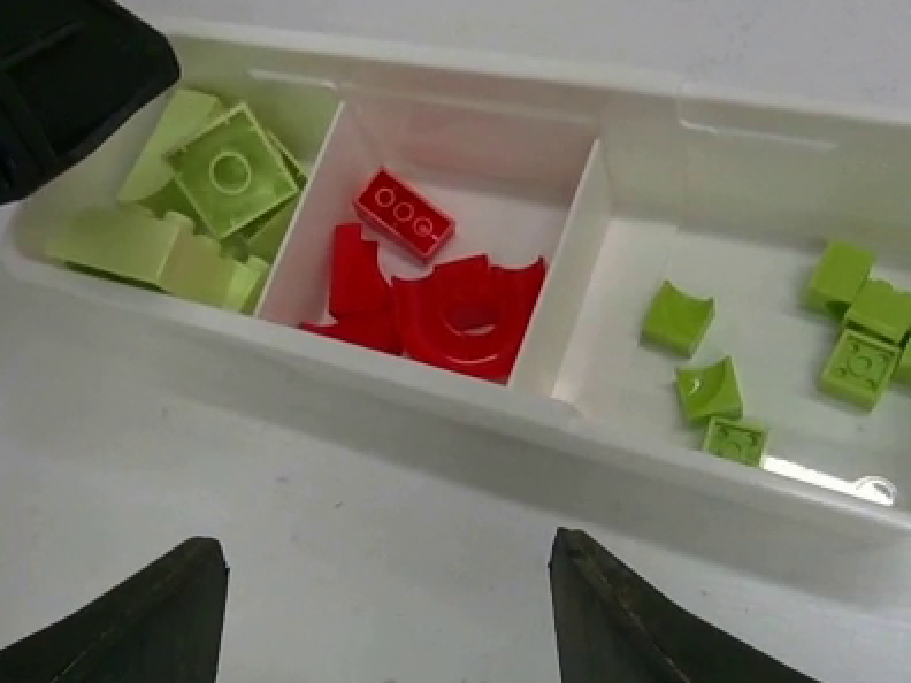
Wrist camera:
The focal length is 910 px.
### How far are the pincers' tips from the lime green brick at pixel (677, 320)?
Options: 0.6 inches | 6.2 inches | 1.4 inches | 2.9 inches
6.2 inches

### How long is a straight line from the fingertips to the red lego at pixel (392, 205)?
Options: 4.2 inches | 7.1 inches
7.1 inches

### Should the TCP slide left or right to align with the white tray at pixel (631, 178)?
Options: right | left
right

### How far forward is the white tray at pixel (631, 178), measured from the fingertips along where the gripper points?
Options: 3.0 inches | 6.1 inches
6.1 inches

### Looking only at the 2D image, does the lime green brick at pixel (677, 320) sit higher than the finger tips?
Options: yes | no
yes

